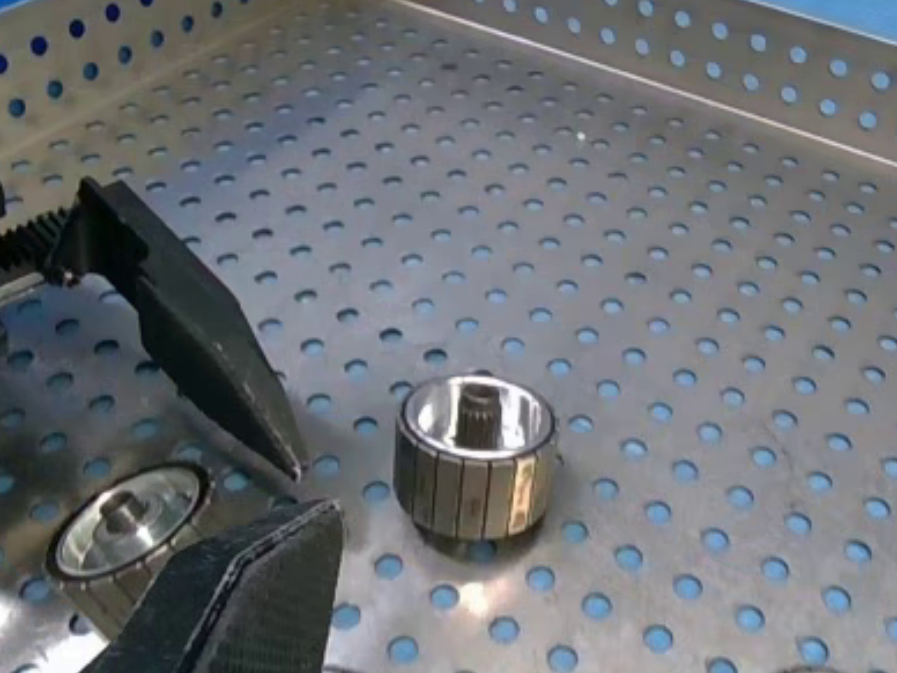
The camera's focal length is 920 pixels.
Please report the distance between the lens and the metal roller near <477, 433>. Around 8.0 in.
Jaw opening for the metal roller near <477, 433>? Around 1.3 in, I'd say.
